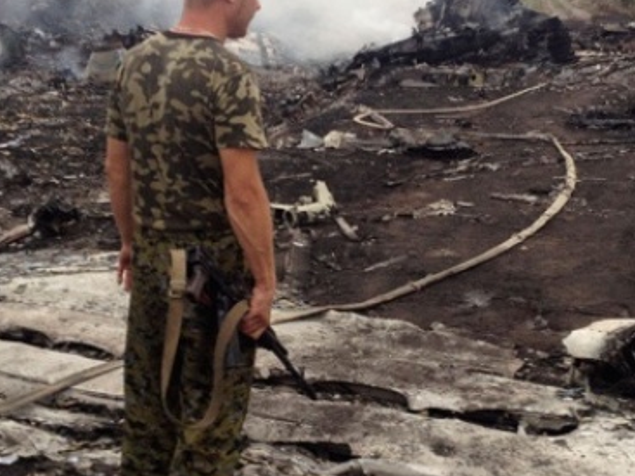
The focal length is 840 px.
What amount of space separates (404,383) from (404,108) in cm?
1024

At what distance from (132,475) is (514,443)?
5.06 ft

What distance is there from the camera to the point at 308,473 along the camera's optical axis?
3.22 m

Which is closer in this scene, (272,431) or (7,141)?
(272,431)

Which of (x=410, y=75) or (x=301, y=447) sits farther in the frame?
(x=410, y=75)

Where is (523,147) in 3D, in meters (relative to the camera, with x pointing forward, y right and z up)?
(10.55, 2.60, 1.14)

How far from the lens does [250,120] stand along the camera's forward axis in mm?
2437

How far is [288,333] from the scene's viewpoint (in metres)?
4.65

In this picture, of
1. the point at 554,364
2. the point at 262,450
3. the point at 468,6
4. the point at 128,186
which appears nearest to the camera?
the point at 128,186

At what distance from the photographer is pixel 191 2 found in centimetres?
254

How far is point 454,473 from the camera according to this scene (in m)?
3.21

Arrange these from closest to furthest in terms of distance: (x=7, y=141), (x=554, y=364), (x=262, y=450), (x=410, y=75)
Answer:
(x=262, y=450) → (x=554, y=364) → (x=7, y=141) → (x=410, y=75)

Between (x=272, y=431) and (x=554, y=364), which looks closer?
(x=272, y=431)

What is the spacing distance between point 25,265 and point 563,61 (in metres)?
14.2

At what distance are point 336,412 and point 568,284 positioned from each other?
2.82 m

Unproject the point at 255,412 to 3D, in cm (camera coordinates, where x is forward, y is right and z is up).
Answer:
(368, -27, -76)

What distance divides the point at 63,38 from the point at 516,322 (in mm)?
17675

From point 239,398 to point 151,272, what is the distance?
0.50m

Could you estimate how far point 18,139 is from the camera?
1170 cm

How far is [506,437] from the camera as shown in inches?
137

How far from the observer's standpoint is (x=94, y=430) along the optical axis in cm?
353

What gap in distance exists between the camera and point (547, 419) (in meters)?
3.64

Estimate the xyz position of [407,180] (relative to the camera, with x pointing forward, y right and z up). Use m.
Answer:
(9.09, 0.98, 0.62)
